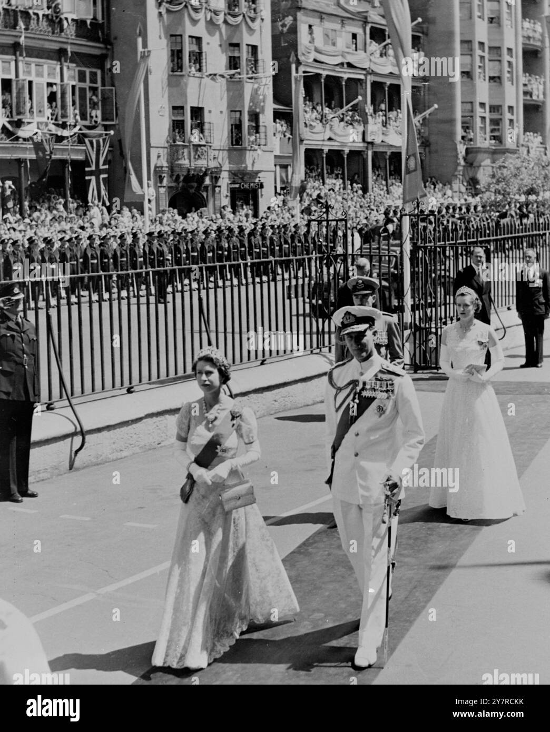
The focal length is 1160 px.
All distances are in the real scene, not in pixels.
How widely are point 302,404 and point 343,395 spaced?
770cm

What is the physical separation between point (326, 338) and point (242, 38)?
35.3 metres

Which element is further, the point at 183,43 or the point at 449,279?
the point at 183,43

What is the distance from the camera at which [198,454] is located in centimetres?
623

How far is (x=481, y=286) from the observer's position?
1464 cm

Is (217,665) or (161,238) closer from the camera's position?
(217,665)

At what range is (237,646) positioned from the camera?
629 centimetres

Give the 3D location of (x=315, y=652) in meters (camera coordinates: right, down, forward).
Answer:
(0.21, 1.52, 6.17)

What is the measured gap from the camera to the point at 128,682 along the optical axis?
229 inches

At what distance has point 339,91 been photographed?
58062 millimetres

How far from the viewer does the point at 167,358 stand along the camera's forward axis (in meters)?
12.0

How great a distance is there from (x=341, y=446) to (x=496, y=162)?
64842 millimetres

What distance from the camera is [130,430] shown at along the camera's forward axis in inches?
443

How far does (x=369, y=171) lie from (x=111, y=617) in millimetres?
52731

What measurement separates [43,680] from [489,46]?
7285 cm

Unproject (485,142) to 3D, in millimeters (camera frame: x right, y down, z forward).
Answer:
(12869, -13640, 70812)

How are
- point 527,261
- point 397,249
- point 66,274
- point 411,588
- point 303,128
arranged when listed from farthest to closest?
point 303,128, point 397,249, point 527,261, point 66,274, point 411,588

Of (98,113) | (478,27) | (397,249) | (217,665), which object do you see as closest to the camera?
(217,665)

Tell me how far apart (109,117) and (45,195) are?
219 inches

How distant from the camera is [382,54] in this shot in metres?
60.7

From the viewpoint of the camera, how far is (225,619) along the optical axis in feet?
20.5

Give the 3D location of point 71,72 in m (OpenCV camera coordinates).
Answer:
(-7.45, -10.72, 42.47)

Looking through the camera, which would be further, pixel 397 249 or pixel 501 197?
pixel 501 197
